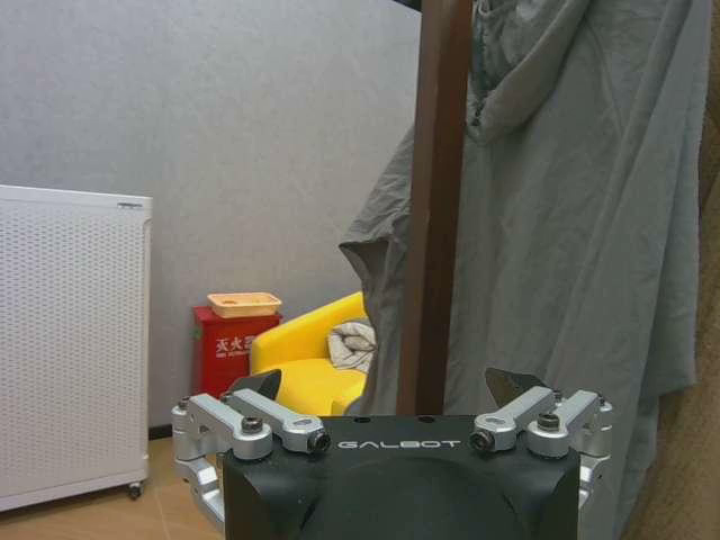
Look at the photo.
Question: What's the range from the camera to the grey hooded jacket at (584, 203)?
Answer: Approximately 0.37 metres.

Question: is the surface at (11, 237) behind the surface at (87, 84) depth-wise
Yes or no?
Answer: No.

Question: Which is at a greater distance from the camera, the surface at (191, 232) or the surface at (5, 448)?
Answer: The surface at (191, 232).

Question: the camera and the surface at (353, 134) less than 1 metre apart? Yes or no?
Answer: No.

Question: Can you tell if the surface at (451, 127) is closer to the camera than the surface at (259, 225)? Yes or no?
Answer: Yes.

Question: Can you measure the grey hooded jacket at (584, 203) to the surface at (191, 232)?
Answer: Approximately 1.80 metres.

